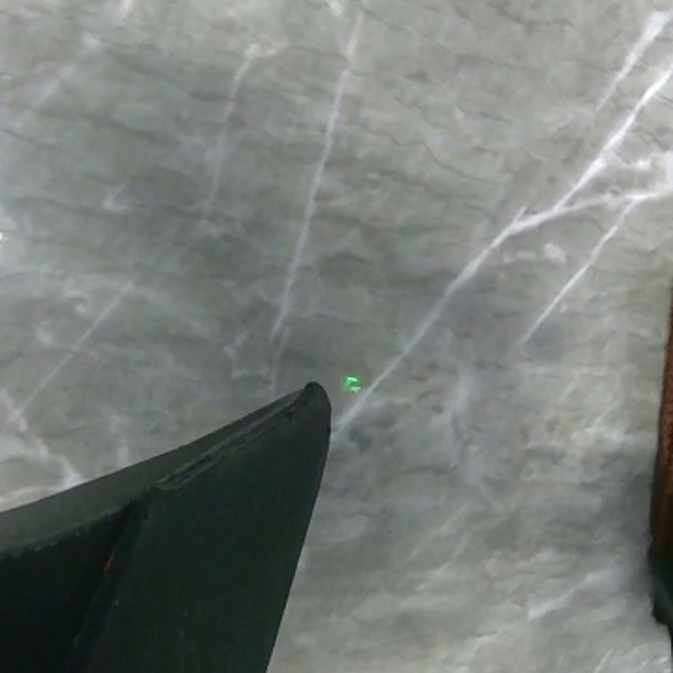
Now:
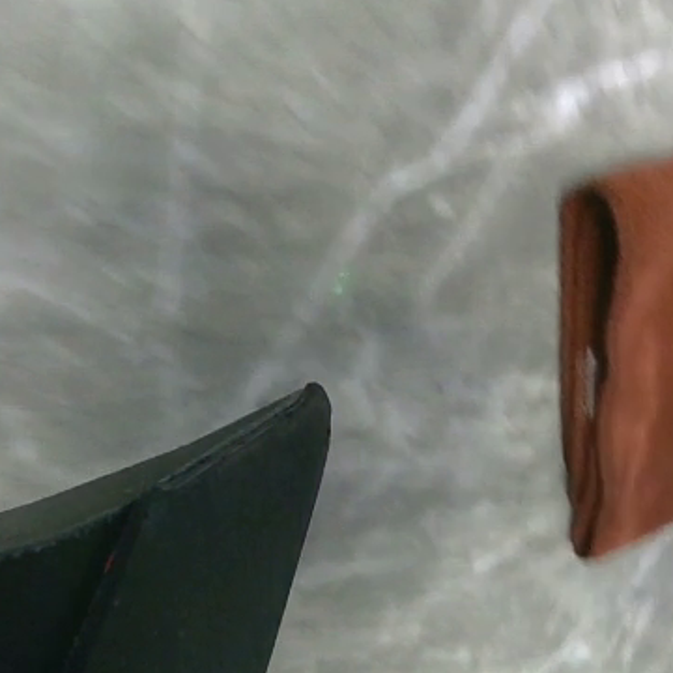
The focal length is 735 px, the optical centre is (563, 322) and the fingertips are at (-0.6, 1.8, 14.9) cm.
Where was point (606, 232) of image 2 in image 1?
out of view
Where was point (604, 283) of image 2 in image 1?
out of view
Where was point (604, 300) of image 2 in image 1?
out of view
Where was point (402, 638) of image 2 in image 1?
out of view
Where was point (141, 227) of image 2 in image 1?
[265, 245]
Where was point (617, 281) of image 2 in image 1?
out of view
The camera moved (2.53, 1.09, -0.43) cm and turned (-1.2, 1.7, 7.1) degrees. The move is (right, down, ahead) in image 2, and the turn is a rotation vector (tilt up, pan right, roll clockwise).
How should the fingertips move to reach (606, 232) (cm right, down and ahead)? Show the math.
Match in image 1: out of view, so can't triangulate
Depth by eye ≈ 25.8 cm
Right of the camera = (x - centre x) · depth / focal length = (606 - 563) · 25.8 / 735 = 1.5 cm
Down from the camera = (y - centre y) · depth / focal length = (232 - 322) · 25.8 / 735 = -3.2 cm
Offset = (right, down, depth) - fingertips = (1.5, -3.2, 25.8) - (-0.6, 1.8, 14.9) = (2.1, -5.0, 10.9) cm
Would closing now pinch that exact spot? no
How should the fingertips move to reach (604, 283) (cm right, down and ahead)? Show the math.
Match in image 1: out of view, so can't triangulate
Depth by eye ≈ 26.3 cm
Right of the camera = (x - centre x) · depth / focal length = (604 - 563) · 26.3 / 735 = 1.5 cm
Down from the camera = (y - centre y) · depth / focal length = (283 - 322) · 26.3 / 735 = -1.4 cm
Offset = (right, down, depth) - fingertips = (1.5, -1.4, 26.3) - (-0.6, 1.8, 14.9) = (2.1, -3.2, 11.4) cm
Would closing now pinch that exact spot? no
